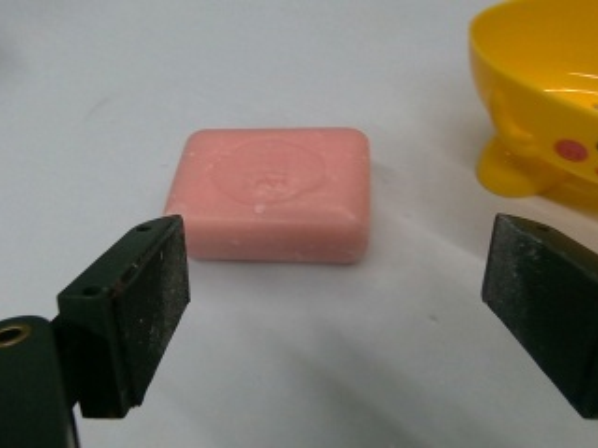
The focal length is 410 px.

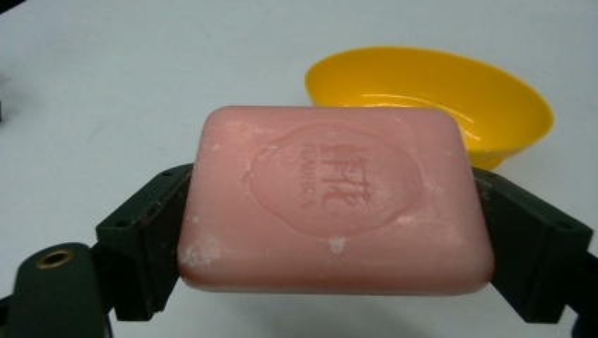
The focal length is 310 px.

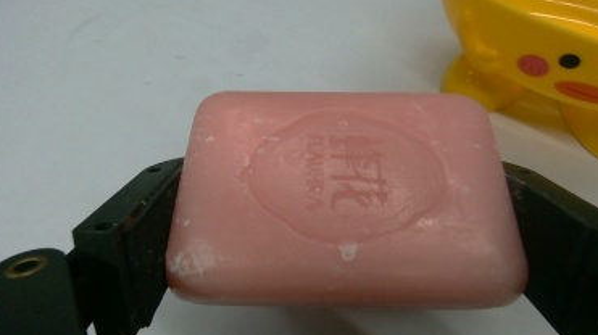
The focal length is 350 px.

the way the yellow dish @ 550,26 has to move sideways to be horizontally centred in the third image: left.
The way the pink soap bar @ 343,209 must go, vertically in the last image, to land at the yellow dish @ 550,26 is up.
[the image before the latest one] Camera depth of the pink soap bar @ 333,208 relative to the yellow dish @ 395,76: closer.
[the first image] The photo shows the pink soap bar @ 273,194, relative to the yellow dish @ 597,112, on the left.
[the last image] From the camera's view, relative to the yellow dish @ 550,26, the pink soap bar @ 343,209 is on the left.
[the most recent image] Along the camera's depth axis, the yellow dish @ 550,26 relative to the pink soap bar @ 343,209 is farther.
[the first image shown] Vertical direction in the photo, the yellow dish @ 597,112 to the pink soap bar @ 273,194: down.
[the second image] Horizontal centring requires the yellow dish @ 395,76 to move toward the left.
